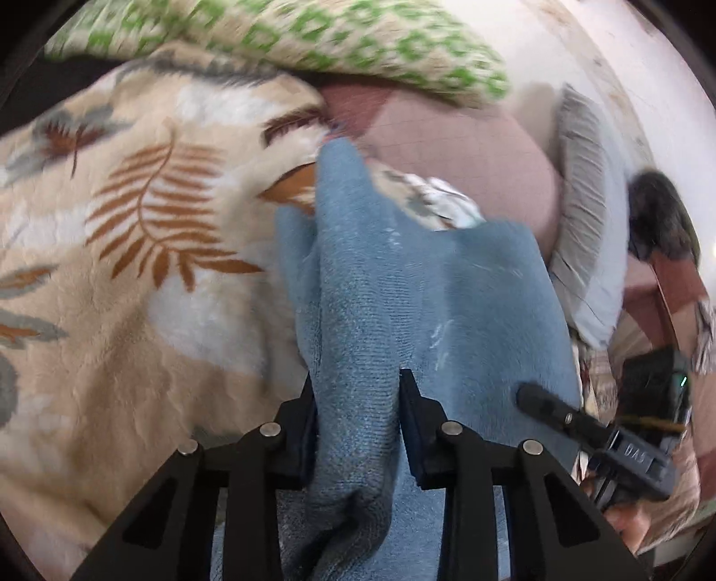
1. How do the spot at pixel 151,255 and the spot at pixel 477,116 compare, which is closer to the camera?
spot at pixel 151,255
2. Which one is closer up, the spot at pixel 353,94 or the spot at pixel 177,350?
spot at pixel 177,350
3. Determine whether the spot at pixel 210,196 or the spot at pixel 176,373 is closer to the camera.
spot at pixel 176,373
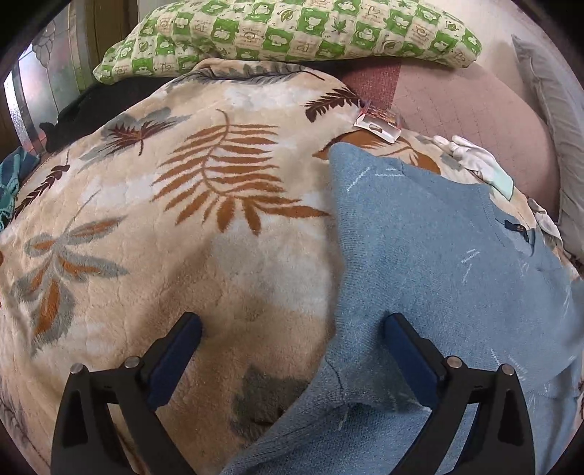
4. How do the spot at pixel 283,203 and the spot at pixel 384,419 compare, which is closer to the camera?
spot at pixel 384,419
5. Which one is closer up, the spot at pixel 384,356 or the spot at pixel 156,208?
spot at pixel 384,356
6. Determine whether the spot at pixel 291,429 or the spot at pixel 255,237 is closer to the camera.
spot at pixel 291,429
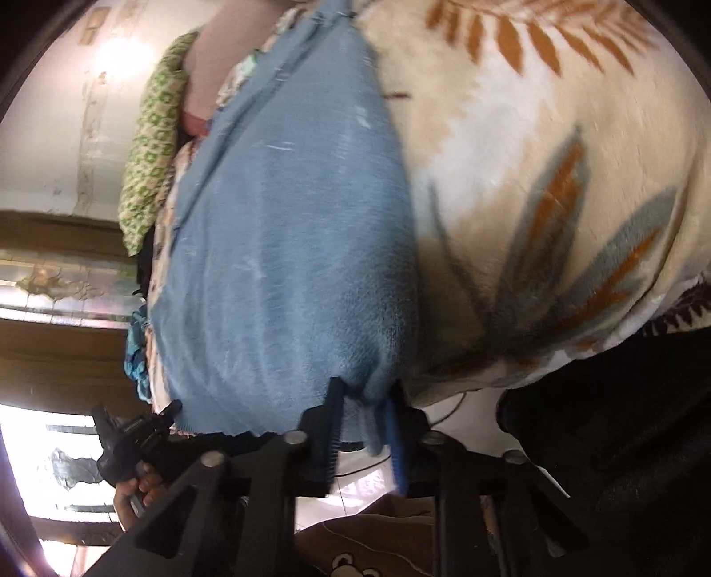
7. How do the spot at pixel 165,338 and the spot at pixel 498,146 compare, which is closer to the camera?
spot at pixel 498,146
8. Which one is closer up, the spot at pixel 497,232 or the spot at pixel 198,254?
spot at pixel 497,232
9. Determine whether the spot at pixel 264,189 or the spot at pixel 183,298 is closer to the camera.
spot at pixel 264,189
